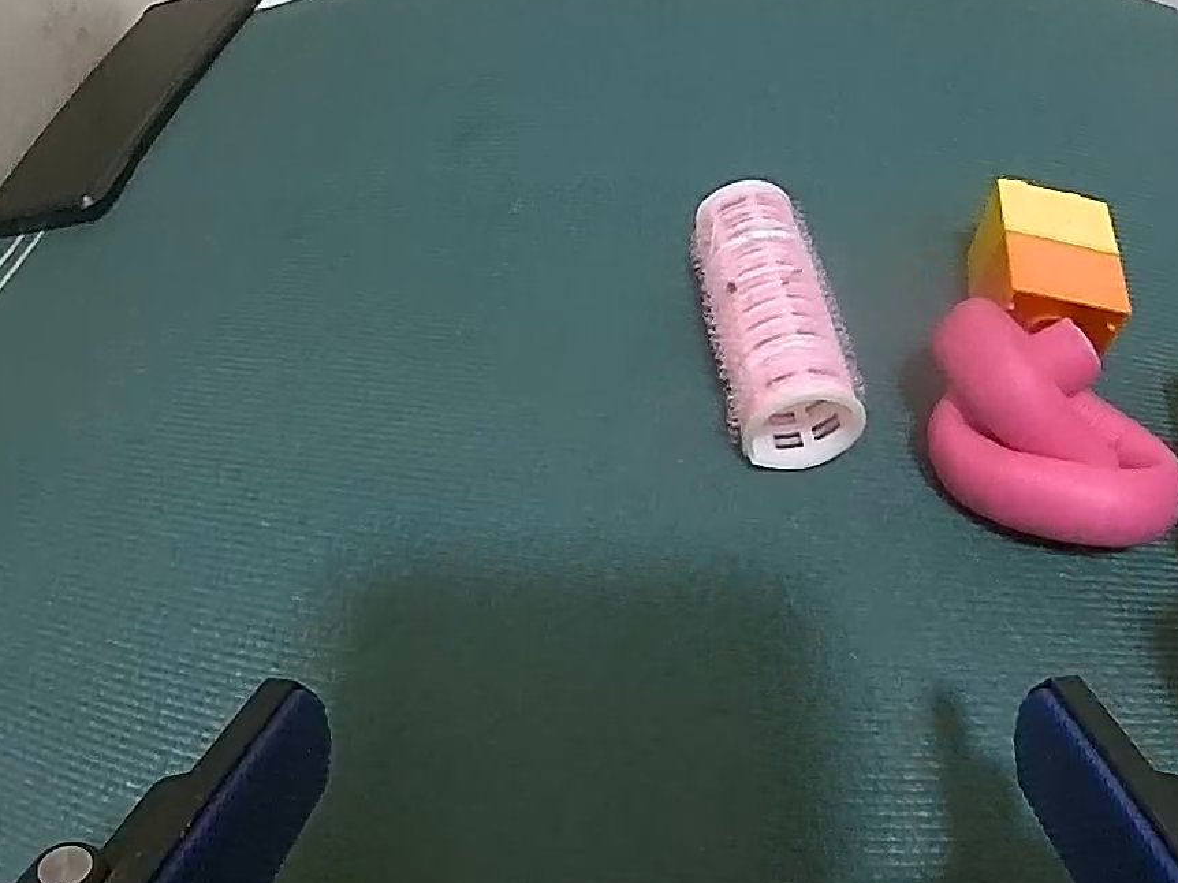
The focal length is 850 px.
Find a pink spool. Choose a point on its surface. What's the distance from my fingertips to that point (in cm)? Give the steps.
Where the fingertips would meet: at (675, 655), depth: about 13.1 cm
Pink spool: at (767, 302), depth: about 17.8 cm
Ahead = object depth - fingertip depth = 17.8 - 13.1 = 4.7 cm
Right of the fingertips: about 1.9 cm
Down from the fingertips: about -6.3 cm
Straight-line distance = sqrt(ahead^2 + right^2 + down^2) = sqrt(4.7^2 + 1.9^2 + (-6.3)^2) = 8.1 cm
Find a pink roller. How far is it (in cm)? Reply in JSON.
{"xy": [1025, 444], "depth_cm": 16.2}
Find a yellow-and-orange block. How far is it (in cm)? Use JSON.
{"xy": [1040, 253], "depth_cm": 18.4}
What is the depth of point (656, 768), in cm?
13.9
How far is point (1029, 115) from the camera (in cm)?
25.5
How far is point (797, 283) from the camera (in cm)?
18.2
